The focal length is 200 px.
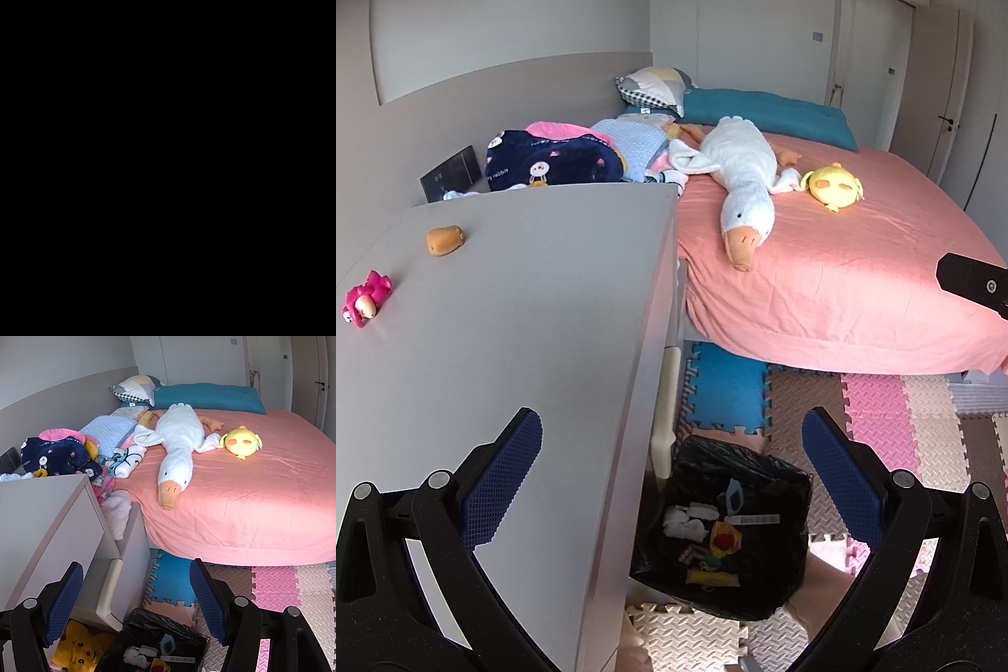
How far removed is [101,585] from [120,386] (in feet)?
5.612

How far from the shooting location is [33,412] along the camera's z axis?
69.1 cm

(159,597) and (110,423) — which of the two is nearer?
(159,597)

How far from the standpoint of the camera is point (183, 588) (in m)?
0.938

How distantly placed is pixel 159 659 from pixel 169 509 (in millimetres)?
638

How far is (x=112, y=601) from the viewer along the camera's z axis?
51.0 centimetres

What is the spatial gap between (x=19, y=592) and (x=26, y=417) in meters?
0.819

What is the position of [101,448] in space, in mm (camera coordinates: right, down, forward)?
(-288, -255, 809)

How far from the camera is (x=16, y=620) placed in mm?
49

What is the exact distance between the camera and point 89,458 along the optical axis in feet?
2.129

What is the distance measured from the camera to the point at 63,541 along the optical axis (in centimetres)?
31.7

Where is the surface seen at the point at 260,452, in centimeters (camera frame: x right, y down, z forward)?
(53.0, -28.7, 98.7)

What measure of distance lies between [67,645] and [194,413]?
138.1cm

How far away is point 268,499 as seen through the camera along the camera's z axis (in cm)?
73.6

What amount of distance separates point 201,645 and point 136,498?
2.196 feet

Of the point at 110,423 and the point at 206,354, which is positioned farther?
the point at 206,354

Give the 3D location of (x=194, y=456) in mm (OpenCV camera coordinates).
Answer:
(132, -233, 949)

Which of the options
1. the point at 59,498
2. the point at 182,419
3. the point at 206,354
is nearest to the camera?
the point at 59,498

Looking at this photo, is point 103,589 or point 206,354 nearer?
point 103,589

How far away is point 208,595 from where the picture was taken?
8.7 cm

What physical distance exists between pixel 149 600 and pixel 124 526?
0.463m

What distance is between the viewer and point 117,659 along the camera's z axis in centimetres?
59.1

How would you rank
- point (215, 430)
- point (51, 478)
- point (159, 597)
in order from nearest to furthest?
point (51, 478)
point (159, 597)
point (215, 430)
